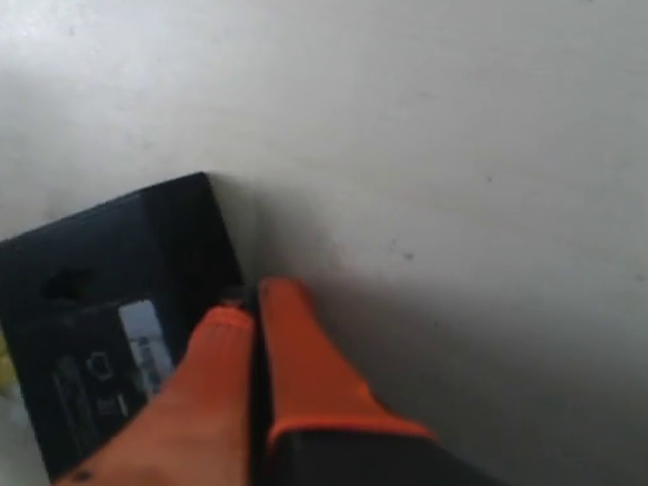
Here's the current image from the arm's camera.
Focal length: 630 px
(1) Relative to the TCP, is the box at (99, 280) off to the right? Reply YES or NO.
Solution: NO
